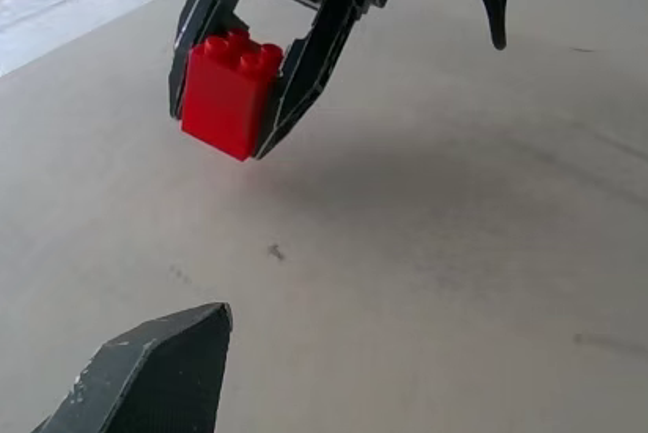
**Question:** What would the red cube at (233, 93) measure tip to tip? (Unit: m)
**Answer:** 0.05

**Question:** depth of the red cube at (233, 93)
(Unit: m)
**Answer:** 0.26

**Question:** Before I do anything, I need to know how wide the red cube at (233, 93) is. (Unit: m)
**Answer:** 0.04

